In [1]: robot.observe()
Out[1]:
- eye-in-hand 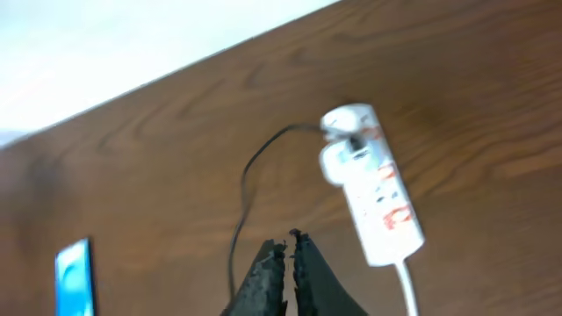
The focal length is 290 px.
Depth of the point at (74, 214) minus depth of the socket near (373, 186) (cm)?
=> roughly 17.5 cm
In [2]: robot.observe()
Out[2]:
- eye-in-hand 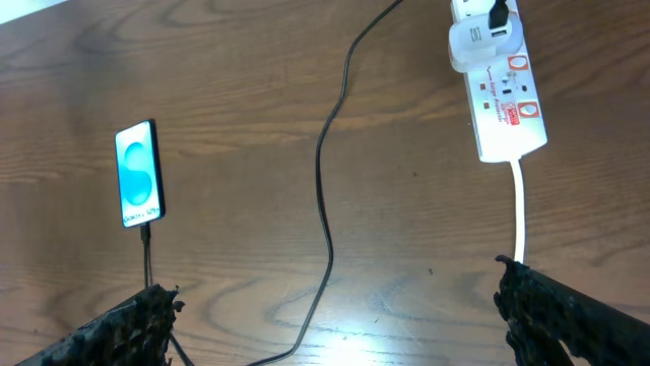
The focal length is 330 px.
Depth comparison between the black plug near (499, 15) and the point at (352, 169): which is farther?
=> the point at (352, 169)
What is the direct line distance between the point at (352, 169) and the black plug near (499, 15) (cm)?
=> roughly 22.3 cm
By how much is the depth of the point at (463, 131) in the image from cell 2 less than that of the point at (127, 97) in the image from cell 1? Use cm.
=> 20.3 cm
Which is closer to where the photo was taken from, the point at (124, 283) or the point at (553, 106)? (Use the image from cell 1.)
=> the point at (553, 106)
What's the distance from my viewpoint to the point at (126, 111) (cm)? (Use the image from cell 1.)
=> roughly 57.5 cm
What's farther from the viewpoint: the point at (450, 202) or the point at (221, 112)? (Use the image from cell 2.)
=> the point at (221, 112)
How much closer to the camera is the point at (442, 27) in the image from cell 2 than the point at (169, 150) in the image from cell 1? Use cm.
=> 9.9 cm
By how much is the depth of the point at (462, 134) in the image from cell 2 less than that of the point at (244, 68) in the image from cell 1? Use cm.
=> 12.9 cm
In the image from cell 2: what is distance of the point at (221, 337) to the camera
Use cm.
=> roughly 43.3 cm
